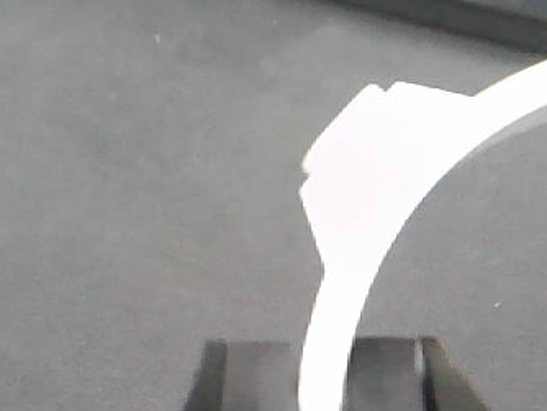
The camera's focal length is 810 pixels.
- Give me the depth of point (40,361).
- 52.4 cm
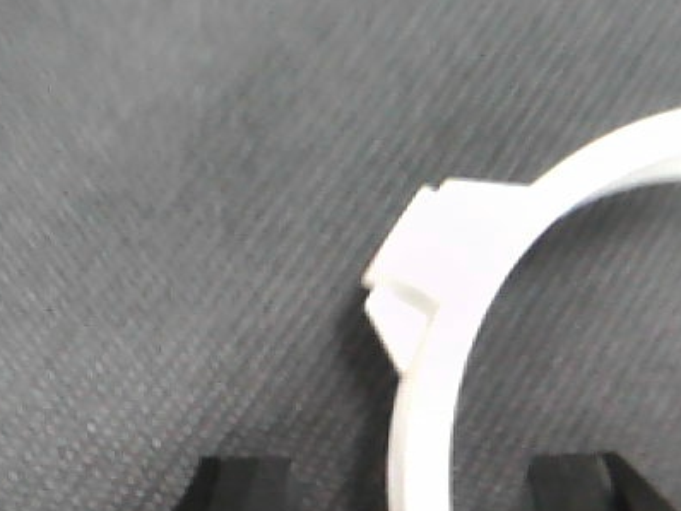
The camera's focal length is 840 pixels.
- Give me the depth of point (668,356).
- 13.7 cm
